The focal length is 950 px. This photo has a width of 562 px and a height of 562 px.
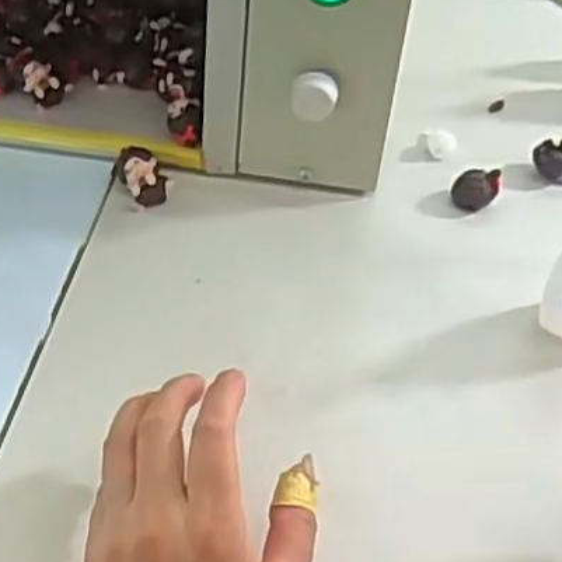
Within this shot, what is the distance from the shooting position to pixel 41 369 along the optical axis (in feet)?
1.590

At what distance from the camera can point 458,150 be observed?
639 mm

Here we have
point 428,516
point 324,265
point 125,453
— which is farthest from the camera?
point 324,265

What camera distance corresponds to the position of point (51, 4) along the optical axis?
648mm

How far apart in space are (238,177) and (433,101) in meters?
0.168

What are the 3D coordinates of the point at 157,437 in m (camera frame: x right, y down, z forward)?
(-0.050, 0.064, 0.383)

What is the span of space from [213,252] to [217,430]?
19.7 centimetres

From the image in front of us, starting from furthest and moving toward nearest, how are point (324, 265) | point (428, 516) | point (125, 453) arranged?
point (324, 265)
point (428, 516)
point (125, 453)

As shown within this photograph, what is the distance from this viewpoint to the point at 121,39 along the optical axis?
2.121ft

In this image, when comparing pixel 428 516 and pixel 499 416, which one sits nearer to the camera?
pixel 428 516

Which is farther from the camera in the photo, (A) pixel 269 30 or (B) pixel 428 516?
(A) pixel 269 30

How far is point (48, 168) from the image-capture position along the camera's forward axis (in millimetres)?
611

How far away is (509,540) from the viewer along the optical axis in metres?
0.445

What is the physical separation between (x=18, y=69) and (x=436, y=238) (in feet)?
0.965

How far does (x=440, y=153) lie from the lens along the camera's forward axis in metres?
0.642

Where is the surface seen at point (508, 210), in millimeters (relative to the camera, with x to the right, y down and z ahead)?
(135, -42, 607)

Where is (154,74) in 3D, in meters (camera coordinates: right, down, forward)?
(-0.086, -0.139, 0.640)

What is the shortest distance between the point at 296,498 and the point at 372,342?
0.139 metres

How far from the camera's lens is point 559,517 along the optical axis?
0.455 m

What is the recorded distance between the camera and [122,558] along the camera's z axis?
368 millimetres

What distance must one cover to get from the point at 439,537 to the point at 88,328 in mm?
206

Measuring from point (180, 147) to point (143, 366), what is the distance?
17.2 centimetres

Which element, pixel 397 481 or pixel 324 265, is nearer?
pixel 397 481
